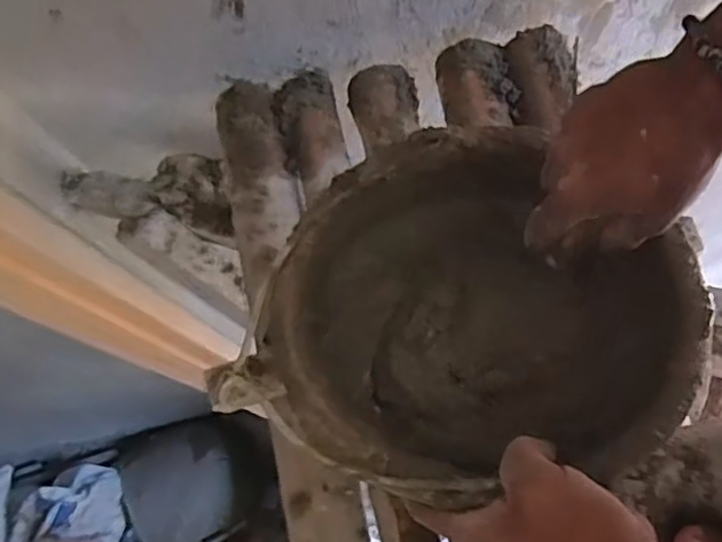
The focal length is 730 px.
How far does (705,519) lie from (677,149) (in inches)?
10.53

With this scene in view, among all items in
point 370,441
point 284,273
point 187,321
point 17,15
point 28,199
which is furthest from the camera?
point 187,321

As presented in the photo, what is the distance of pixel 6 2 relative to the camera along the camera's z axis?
0.672 metres

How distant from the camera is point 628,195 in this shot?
36.7 cm

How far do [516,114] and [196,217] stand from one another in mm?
339

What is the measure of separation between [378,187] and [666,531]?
30.1 cm

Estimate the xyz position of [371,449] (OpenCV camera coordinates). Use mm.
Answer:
(7, 97, 392)

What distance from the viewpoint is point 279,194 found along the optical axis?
0.723 meters

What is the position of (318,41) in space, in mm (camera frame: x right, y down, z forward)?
(-37, -223, 757)

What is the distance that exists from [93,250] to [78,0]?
0.974ft

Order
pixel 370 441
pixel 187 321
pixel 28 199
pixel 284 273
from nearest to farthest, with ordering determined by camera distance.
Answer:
pixel 370 441 → pixel 284 273 → pixel 28 199 → pixel 187 321

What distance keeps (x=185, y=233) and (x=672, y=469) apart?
53.2cm

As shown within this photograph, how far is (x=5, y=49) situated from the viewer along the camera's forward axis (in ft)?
2.377

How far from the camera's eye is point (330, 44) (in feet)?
2.493

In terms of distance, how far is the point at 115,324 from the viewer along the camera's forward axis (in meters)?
1.041

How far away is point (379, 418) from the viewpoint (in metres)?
0.442

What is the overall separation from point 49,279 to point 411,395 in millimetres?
544

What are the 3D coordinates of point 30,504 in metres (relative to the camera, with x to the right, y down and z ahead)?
(-1.092, 0.799, 2.639)

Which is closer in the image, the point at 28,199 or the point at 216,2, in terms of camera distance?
the point at 216,2

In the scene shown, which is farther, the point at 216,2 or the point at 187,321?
the point at 187,321

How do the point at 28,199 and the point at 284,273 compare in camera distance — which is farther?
the point at 28,199

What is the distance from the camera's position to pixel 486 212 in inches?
20.34

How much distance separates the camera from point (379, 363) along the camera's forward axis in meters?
0.451
